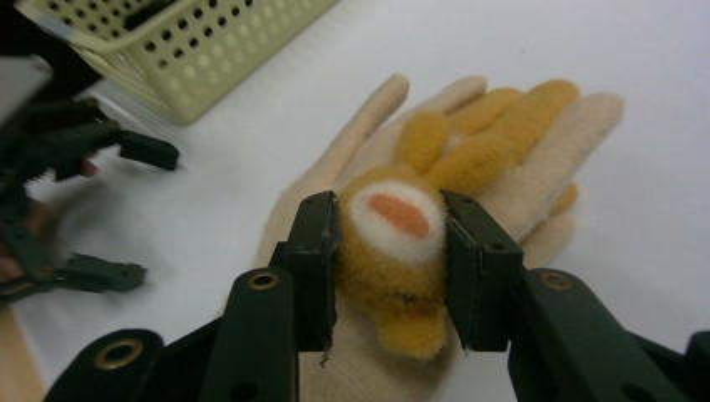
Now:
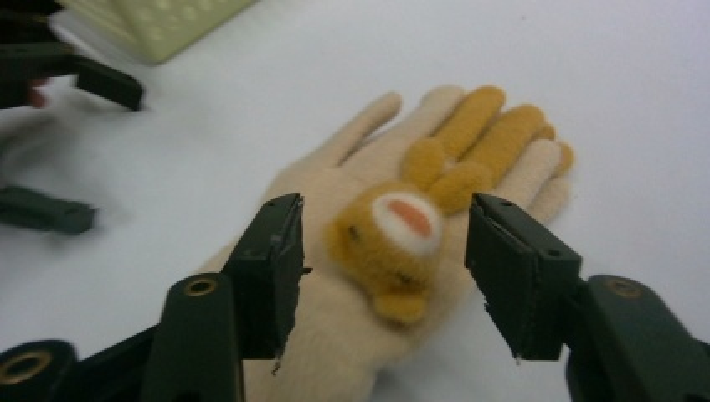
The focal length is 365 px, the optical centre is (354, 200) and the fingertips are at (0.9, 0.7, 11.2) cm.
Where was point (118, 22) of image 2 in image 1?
[153, 93]
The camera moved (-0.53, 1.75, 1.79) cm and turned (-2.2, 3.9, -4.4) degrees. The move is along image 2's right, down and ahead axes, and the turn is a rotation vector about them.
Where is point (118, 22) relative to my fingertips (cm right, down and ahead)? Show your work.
Same point in image 1: (153, 93)
Lens distortion: small
Corrected for the turn = (153, 93) rotated by (2.2, -3.9, 4.4) degrees = (126, 56)
Parallax in y = 56 - 22 = 34 px
Pixels from centre = 56 - 200 = -144 px
Depth = (focal length * move down - pixels from centre * move ahead) / parallax = (365 * 1.75 - (-144) * 1.79) / 34 = (638.75 - (-257.76)) / 34 = 896.51 / 34 = 26.4 cm
Right of the camera ≈ -17.3 cm
Down from the camera ≈ -13.0 cm
From the fingertips = (right, down, depth) - fingertips = (-17.3, -13.0, 26.4) - (0.9, 0.7, 11.2) = (-18.2, -13.7, 15.2) cm
Between the fingers? no
